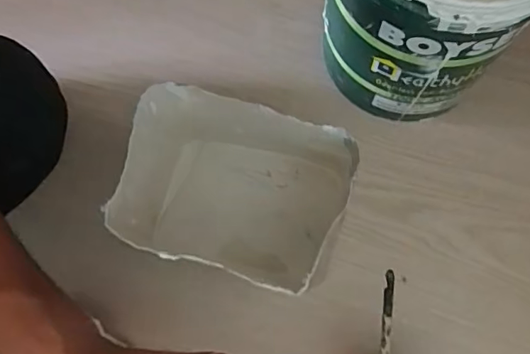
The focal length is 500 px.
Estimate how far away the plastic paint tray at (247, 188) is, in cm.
39.6
